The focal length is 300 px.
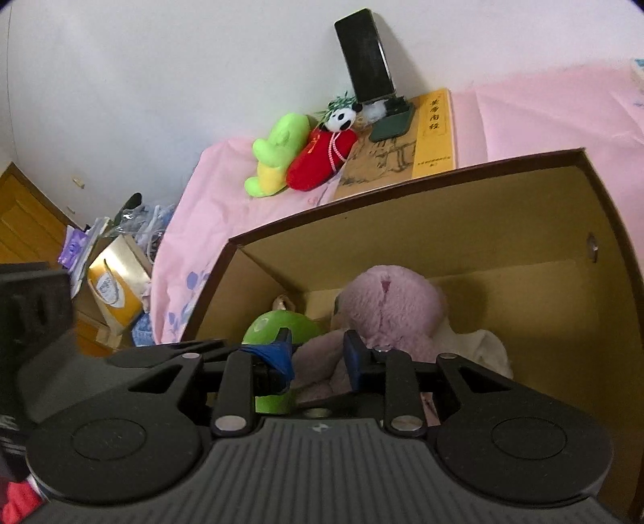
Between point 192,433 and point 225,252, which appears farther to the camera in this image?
point 225,252

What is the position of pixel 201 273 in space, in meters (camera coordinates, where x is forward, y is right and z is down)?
(0.549, -0.231, 0.021)

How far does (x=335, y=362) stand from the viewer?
5.73 inches

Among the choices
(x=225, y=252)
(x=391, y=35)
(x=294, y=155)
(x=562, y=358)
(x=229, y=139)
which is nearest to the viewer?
(x=562, y=358)

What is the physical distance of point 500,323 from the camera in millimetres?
198

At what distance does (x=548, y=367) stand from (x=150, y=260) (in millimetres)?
800

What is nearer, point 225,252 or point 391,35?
point 225,252

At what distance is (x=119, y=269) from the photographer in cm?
63.4

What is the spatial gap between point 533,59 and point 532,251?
38.9 cm

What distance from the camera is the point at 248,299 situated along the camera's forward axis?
30.4 cm

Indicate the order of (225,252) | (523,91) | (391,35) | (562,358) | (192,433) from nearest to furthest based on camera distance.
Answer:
(192,433) → (562,358) → (225,252) → (523,91) → (391,35)

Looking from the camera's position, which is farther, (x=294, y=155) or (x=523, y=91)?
(x=294, y=155)

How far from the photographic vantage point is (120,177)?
0.985m

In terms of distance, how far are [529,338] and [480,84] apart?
17.33 inches

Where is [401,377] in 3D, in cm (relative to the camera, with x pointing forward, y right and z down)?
(7.6, 2.2, 3.1)

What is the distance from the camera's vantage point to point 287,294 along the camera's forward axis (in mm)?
350

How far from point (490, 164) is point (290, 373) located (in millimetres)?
163

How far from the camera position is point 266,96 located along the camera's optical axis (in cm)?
55.8

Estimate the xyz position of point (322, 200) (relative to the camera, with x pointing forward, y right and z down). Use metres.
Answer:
(0.449, 0.002, -0.094)

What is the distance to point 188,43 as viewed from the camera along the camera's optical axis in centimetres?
46.8

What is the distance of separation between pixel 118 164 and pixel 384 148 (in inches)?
40.16

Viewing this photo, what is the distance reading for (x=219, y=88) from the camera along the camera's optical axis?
56.3 centimetres

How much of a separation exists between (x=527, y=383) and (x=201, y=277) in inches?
20.82
